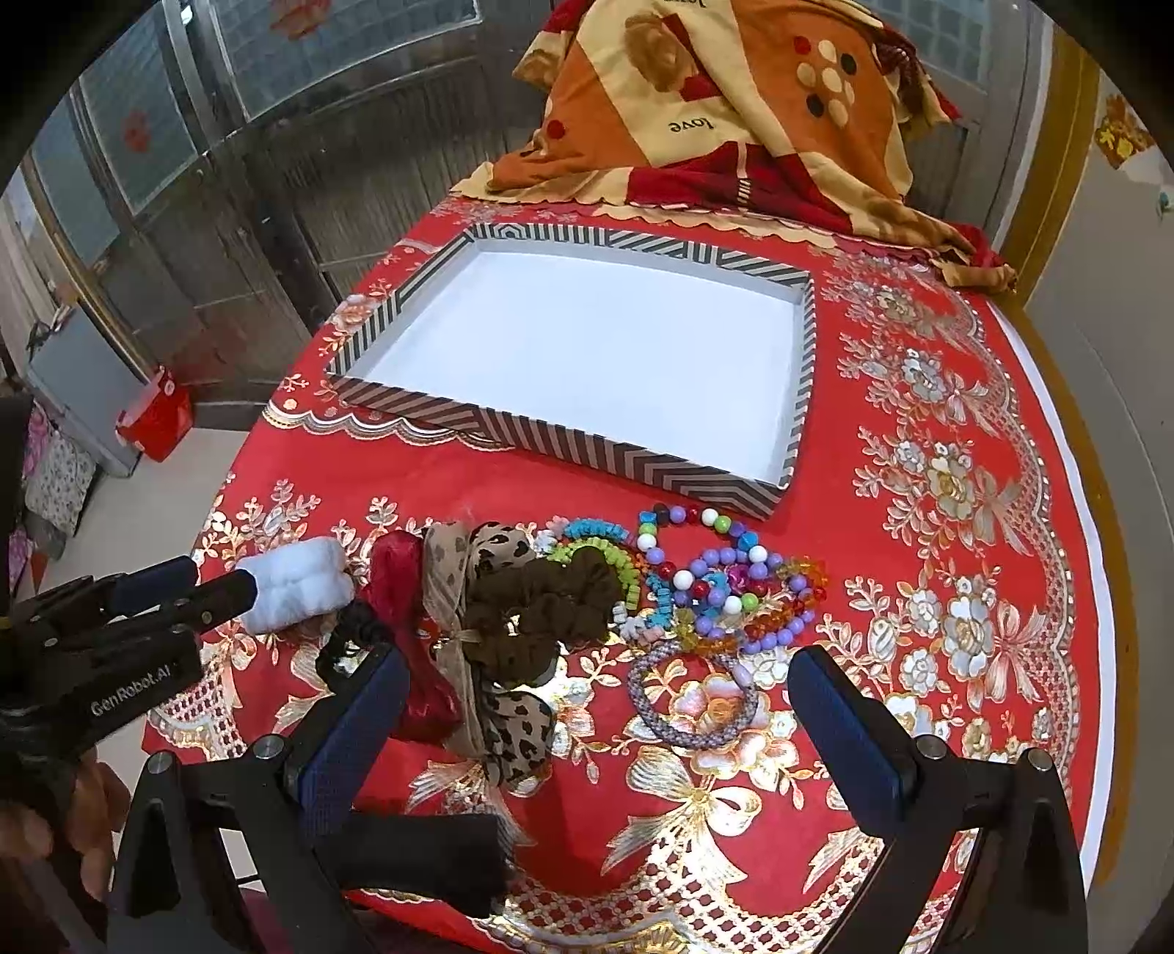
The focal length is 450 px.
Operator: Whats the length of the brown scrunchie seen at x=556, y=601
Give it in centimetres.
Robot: 7.1 cm.
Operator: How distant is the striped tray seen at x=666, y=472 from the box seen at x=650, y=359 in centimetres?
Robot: 11.2 cm.
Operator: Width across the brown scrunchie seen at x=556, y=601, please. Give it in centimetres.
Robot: 5.0 cm.
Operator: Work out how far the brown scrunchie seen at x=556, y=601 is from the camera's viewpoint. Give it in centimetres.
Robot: 20.7 cm.
